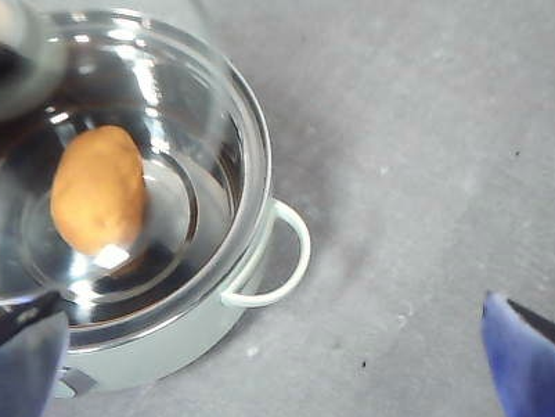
> Sideways, where's the potato near 97,198 compared to the fingertips? A rough figure will do.
Estimate: 0.12 metres left.
> What's the remaining forward stroke to the lid near 202,132? A rough figure will do.
Close to 0.32 metres.
> Along the line the hand is pointing, how far ahead of the fingertips does the potato near 97,198 lie? A rough figure will do.
0.27 metres more.
> How big is the sideways gap from the hand to the lid near 202,132, and which way? A rough figure will do.
Approximately 0.05 metres left.
